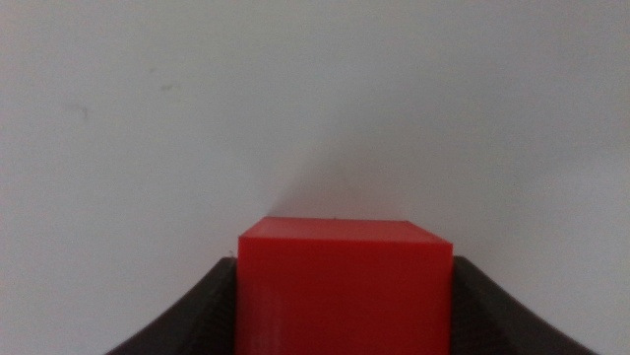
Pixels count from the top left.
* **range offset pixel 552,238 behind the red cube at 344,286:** 47 millimetres.
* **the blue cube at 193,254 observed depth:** Not in frame.
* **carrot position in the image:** Not in the image.
